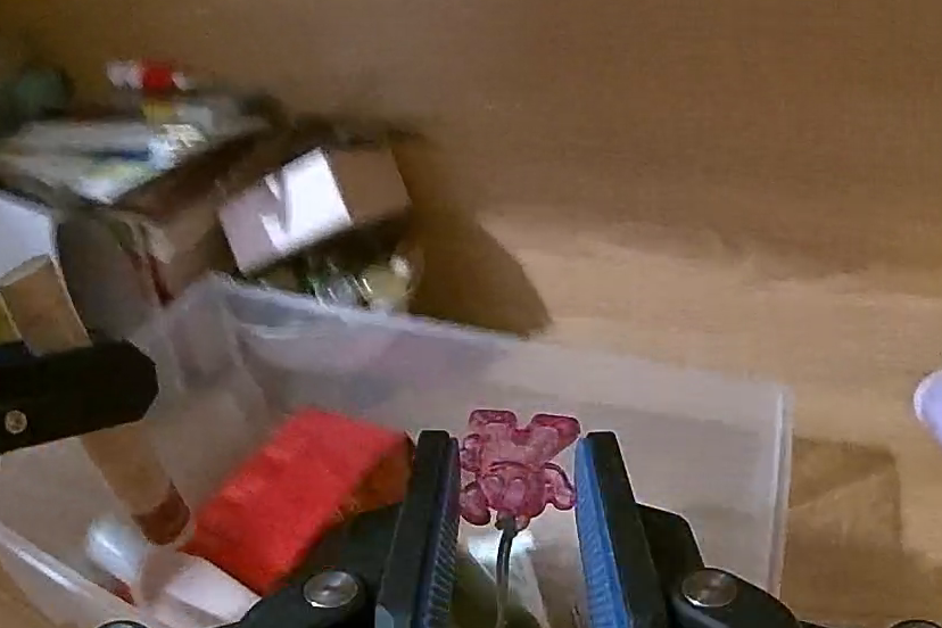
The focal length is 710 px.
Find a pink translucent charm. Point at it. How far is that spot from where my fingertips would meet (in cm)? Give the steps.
Where the fingertips would meet: at (513, 477), depth ≈ 12.9 cm
Pink translucent charm: at (506, 470), depth ≈ 12.1 cm
Forward = object depth − fingertip depth = 12.1 − 12.9 = -0.8 cm
Right of the fingertips ≈ -0.1 cm
Down from the fingertips ≈ -0.4 cm
Distance = √(forward² + right² + down²) = √((-0.8)² + (-0.1)² + (-0.4)²) = 0.9 cm
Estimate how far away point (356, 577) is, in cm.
8.0
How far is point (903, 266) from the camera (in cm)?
31.7
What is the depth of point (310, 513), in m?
0.248
